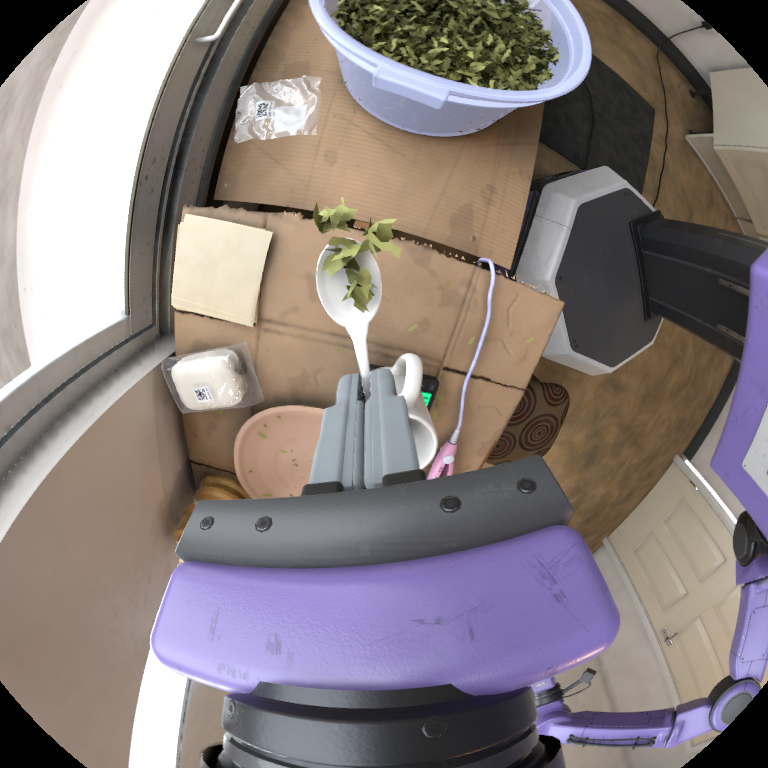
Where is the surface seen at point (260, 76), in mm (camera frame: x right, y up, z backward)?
(-196, 487, -246)

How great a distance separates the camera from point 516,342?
0.336 meters

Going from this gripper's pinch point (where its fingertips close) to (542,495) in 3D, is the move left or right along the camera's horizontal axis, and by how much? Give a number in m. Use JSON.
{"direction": "right", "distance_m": 0.042}

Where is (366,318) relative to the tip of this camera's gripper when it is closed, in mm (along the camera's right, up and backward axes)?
(-2, 39, 8)

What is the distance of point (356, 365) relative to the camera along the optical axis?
0.342m

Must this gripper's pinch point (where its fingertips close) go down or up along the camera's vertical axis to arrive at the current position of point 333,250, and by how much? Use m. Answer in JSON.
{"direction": "up", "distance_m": 0.070}

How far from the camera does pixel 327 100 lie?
0.286 m

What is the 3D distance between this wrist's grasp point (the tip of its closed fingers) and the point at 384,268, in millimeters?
186

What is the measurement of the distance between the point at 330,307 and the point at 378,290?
0.026m

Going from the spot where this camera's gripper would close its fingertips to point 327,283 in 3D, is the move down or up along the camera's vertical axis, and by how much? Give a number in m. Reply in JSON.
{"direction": "up", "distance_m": 0.057}

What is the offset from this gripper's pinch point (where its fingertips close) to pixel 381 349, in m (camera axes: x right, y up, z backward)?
(0.004, 0.045, -0.180)

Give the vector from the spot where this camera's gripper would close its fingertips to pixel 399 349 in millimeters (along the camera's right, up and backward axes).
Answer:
(25, 45, -183)

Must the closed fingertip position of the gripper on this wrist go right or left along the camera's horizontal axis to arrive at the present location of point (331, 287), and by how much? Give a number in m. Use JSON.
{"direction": "left", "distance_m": 0.020}

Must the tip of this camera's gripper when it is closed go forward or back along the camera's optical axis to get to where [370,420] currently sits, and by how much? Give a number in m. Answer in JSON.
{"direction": "back", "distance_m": 0.045}

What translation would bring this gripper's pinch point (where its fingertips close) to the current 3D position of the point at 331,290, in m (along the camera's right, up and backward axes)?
(-0.020, 0.054, 0.009)

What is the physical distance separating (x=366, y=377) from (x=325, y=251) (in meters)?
0.067

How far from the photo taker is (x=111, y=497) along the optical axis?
8.22 inches

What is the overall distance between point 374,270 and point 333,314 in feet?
0.100

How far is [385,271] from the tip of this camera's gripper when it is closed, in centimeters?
18.5

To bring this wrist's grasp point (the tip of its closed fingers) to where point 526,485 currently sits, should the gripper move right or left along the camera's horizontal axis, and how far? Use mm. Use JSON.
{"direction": "right", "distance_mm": 39}
